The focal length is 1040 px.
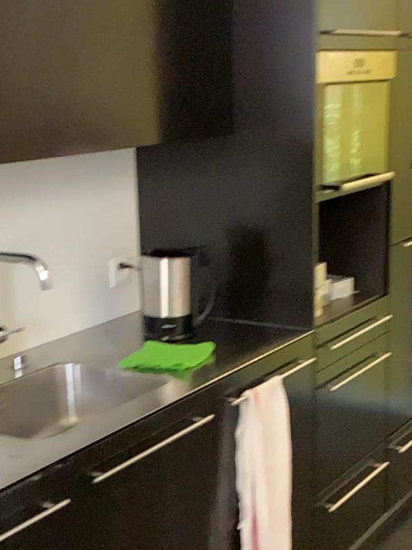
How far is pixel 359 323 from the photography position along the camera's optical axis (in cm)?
330

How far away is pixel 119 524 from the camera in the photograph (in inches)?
86.6

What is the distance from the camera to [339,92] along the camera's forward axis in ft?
10.1

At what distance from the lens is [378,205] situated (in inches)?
131

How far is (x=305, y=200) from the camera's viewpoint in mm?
2865

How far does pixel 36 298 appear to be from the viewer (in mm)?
2872

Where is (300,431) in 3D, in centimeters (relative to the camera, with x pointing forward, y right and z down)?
(302, 28, 46)

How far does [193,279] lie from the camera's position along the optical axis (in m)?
2.99

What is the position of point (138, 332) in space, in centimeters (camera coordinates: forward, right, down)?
(291, -19, 16)

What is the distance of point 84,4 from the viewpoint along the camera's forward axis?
2.36 metres

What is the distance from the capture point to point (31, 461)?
1.99 metres

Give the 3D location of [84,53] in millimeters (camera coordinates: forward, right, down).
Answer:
(2373, -270, -494)
